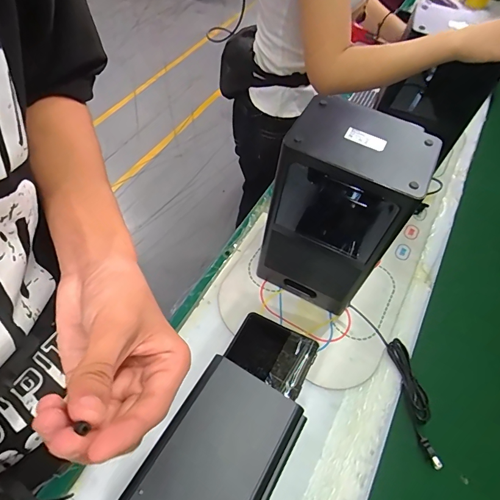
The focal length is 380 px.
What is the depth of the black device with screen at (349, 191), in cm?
64.1
